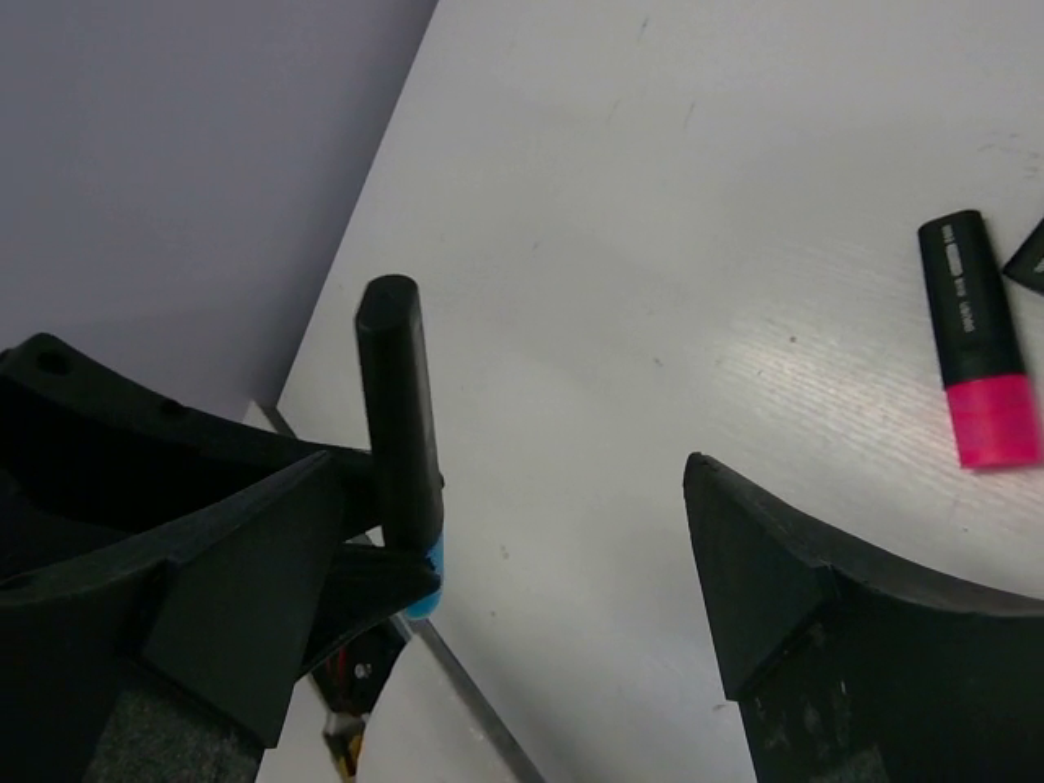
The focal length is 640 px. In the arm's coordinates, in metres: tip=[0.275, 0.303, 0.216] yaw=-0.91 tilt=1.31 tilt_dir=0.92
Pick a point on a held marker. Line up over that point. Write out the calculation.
Held marker: at (400, 408)
Where the gripper would land: (834, 535)
Gap right in the picture ≈ -0.010 m
Gap up in the picture ≈ 0.012 m
Picture right, in the arm's axes = (cos(yaw), sin(yaw)) = (cos(-0.91), sin(-0.91)) = (0.614, -0.790)
Picture up, in the arm's axes = (-sin(yaw), cos(yaw)) = (0.790, 0.614)
Move = gap right * picture right + gap up * picture up = -0.010 * (0.614, -0.790) + 0.012 * (0.790, 0.614) = (0.003, 0.015) m
Target = tip + move = (0.275, 0.303) + (0.003, 0.015) = (0.278, 0.318) m
Length of the move = sqrt(0.003^2 + 0.015^2) = 0.015 m
Lined up already (within 0.02 m)? 0.015 < 0.02, so yes
